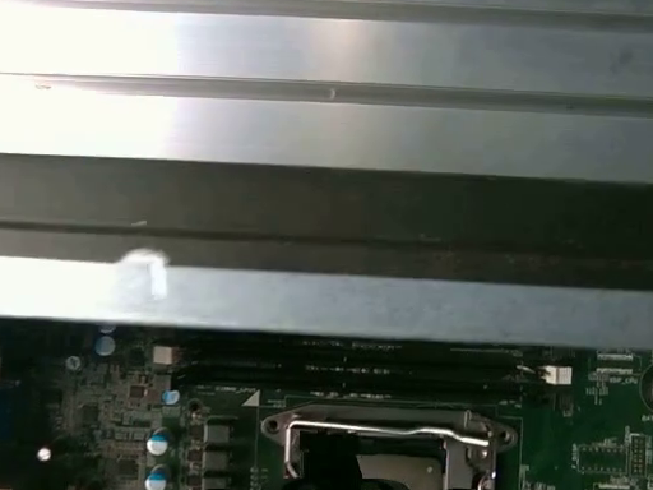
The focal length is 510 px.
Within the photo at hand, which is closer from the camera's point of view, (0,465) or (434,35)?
(0,465)

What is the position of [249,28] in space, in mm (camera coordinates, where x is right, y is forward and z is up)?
(-36, 234, 100)

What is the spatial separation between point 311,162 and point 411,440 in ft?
0.421

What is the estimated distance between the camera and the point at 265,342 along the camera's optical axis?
0.664ft

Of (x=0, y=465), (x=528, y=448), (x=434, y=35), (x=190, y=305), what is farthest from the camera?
(x=434, y=35)

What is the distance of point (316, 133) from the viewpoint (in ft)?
0.781

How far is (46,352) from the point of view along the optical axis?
0.200 m

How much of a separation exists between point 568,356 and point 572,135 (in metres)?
0.107

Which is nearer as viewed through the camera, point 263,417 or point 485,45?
point 263,417

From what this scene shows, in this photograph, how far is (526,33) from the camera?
0.796ft

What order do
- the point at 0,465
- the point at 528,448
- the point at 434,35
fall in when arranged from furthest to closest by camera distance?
the point at 434,35
the point at 528,448
the point at 0,465

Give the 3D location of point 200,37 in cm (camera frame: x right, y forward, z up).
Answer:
(-5.8, 23.3, 9.6)

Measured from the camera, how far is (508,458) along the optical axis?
0.207m

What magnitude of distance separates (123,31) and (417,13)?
0.137m

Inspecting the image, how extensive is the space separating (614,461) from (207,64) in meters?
0.246

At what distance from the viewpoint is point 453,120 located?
0.790 ft

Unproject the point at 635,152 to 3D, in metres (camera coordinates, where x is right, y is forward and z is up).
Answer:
(0.143, 0.240, 0.043)

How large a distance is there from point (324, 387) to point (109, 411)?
0.292 feet

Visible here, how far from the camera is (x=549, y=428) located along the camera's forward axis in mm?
208

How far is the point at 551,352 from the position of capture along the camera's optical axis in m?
0.194

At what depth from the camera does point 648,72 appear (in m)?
0.243

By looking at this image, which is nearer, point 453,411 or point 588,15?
point 453,411

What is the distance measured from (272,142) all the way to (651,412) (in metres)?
0.199
